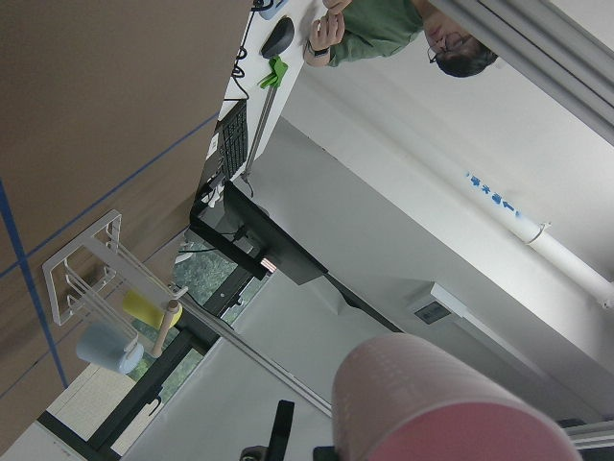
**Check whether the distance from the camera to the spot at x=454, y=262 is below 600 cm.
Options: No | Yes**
Yes

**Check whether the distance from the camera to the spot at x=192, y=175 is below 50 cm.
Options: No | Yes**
No

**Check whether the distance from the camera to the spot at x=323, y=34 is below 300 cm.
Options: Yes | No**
Yes

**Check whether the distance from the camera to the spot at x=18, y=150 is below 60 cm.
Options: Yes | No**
Yes

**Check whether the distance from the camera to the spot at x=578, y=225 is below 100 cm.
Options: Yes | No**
No

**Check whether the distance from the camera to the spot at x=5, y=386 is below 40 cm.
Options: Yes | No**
No

